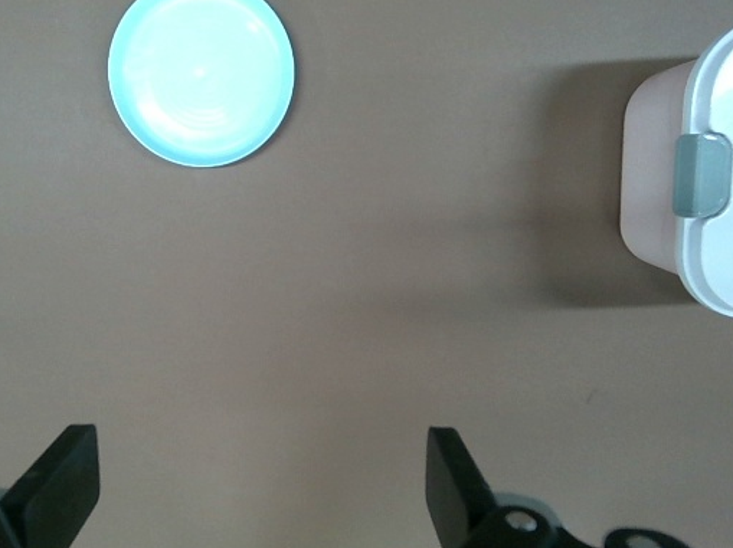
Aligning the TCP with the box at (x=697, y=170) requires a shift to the right.
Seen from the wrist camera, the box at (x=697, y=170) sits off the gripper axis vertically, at 10 centimeters up.
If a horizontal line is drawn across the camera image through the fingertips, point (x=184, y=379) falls above it.
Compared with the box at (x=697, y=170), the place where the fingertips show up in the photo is lower.
